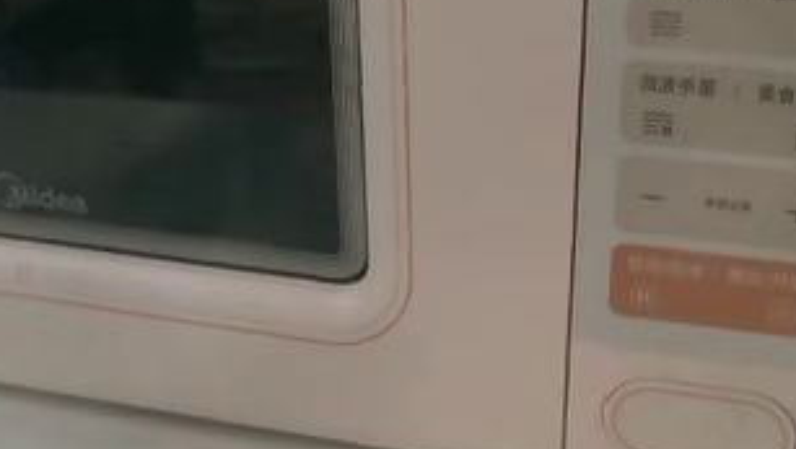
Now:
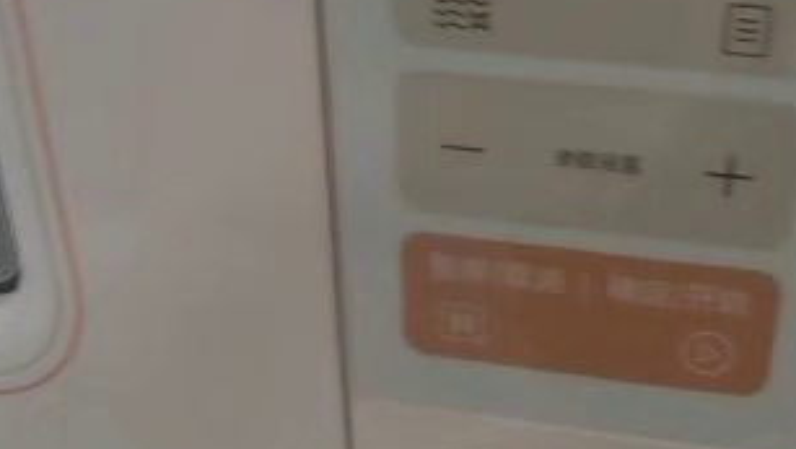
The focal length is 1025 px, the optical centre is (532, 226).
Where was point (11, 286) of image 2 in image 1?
[357, 279]
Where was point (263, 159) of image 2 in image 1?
[535, 202]
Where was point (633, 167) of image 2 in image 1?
[747, 208]
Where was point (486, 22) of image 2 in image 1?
[670, 131]
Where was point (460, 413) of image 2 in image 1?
[636, 352]
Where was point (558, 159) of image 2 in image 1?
[706, 203]
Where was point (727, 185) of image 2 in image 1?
out of view
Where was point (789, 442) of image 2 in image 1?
out of view
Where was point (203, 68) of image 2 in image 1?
[507, 152]
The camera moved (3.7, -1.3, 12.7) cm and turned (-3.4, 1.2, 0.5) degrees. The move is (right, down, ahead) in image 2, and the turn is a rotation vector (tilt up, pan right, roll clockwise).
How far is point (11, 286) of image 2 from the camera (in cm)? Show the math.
Same point in image 1: (357, 279)
Lens distortion: small
Without the rotation = (357, 279) rotated by (3.4, -1.2, -0.5) degrees = (335, 220)
Shift in x = 335 - 11 = 324 px
Pixels from centre = 335 - 532 = -197 px
Depth = (focal length · move right - pixels from centre · move ahead) / shift = (1025 · 3.7 - (-197) · 12.7) / 324 = (3792.5 - (-2501.9)) / 324 = 6294.4 / 324 = 19.4 cm
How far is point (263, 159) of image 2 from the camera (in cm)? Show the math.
Same point in image 1: (535, 202)
Lens distortion: small
Without the rotation = (535, 202) rotated by (3.4, -1.2, -0.5) degrees = (513, 141)
Shift in x = 513 - 263 = 250 px
Pixels from centre = 513 - 532 = -19 px
Depth = (focal length · move right - pixels from centre · move ahead) / shift = (1025 · 3.7 - (-19) · 12.7) / 250 = (3792.5 - (-241.3)) / 250 = 4033.8 / 250 = 16.1 cm
